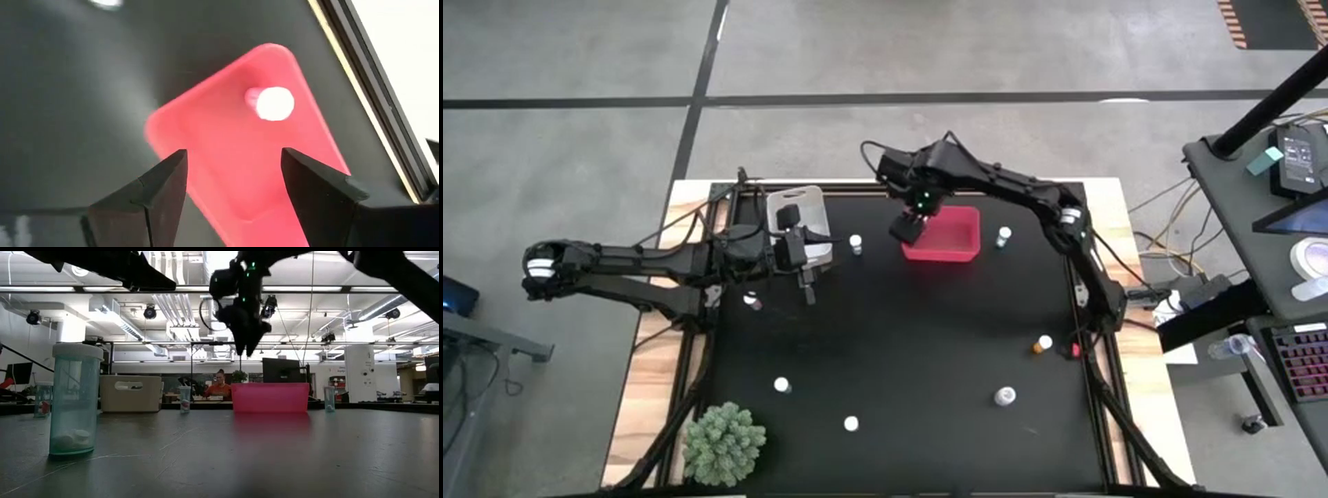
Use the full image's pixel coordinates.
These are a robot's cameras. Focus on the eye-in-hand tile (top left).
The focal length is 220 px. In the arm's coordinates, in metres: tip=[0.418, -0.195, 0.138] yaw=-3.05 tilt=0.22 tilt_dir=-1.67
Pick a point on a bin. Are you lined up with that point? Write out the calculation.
Bin: at (205, 158)
Where the gripper would land: (223, 121)
Error right in the picture ~ -0.020 m
Error up in the picture ~ -0.040 m
Picture right, in the arm's axes = (cos(yaw), sin(yaw)) = (cos(-3.05), sin(-3.05)) = (-0.996, -0.091)
Picture up, in the arm's axes = (-sin(yaw), cos(yaw)) = (0.091, -0.996)
Move = error right * picture right + error up * picture up = -0.020 * (-0.996, -0.091) + (-0.040) * (0.091, -0.996) = (0.016, 0.042) m
New position = tip + move = (0.418, -0.195) + (0.016, 0.042) = (0.434, -0.153) m
Distance to move = sqrt(0.016**2 + 0.042**2) = 0.045 m
Lined up (within 0.02 m)? 0.045 >= 0.02, so no
